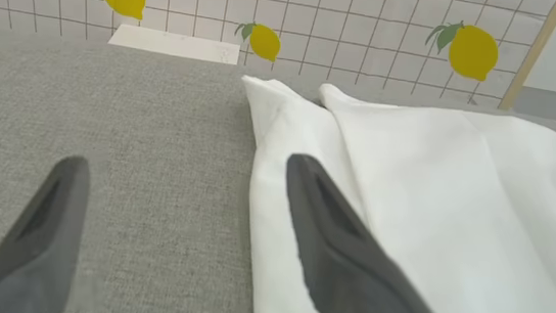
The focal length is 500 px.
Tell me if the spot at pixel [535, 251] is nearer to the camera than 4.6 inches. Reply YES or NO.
NO

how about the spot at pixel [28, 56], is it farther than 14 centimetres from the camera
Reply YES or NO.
YES

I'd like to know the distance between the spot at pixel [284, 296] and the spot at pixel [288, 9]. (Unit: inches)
27.5 inches

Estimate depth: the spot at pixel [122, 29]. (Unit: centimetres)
82.6 centimetres

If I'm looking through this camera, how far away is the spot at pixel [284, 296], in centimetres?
19.0 centimetres

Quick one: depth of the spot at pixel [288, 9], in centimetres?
82.6 centimetres

